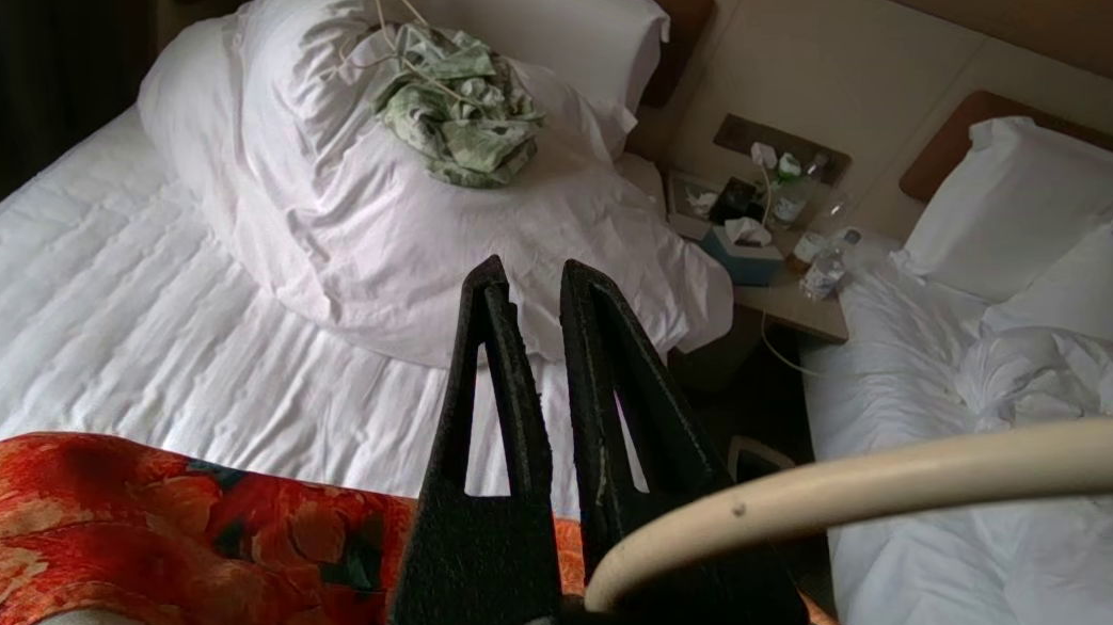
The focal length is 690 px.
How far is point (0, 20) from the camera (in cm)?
169.4
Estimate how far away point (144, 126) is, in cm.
136.0
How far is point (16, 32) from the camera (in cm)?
174.1
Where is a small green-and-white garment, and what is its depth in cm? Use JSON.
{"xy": [471, 131], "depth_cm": 102.8}
